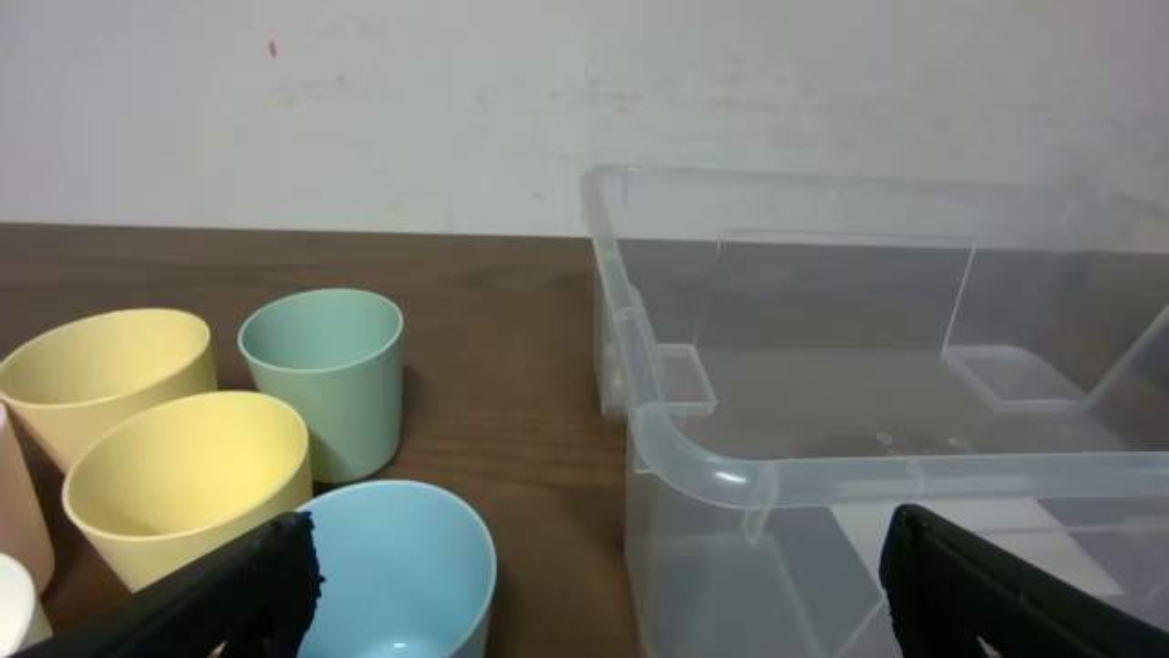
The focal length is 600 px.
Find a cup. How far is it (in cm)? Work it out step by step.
Location: (322, 337)
Endpoints: (320, 291), (320, 479)
Apparent size = 479 - 291 = 188 px
Real size ~ 9.9 cm
Depth = focal length * real size / apparent size = 600 * 9.9 / 188 = 31.6 cm
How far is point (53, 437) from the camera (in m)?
0.24
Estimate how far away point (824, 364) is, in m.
0.44
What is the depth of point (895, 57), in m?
0.54
